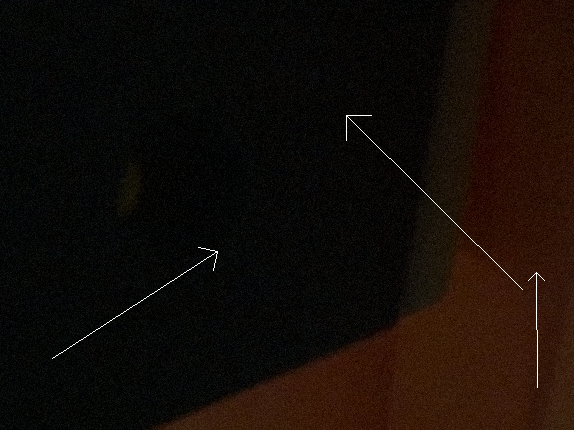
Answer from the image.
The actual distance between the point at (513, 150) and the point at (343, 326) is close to 17 mm.
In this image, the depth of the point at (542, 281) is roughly 49 mm.
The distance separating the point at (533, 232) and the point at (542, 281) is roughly 3 mm.
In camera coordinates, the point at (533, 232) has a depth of 49 mm.
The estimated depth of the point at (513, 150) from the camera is 48 mm.
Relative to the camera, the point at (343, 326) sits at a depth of 39 mm.
